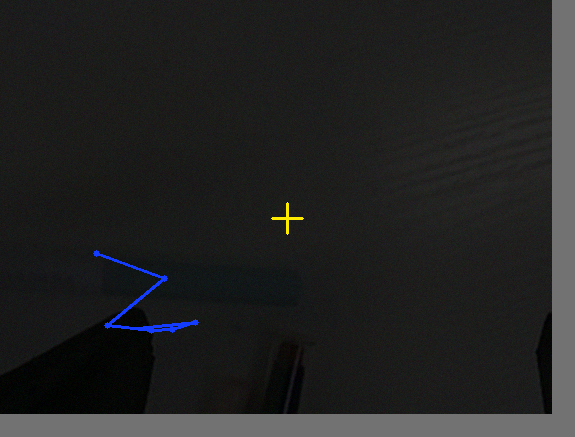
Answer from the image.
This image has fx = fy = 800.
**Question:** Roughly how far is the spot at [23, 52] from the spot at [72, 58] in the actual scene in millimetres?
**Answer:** 17

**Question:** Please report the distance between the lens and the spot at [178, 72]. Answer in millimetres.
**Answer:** 298

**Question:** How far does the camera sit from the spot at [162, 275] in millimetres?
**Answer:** 293

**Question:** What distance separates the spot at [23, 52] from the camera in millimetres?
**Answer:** 301

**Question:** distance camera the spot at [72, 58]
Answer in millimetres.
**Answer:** 300

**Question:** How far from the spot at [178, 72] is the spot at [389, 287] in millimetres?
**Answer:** 110

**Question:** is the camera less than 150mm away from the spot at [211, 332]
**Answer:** No.

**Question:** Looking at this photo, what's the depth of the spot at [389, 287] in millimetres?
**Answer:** 295

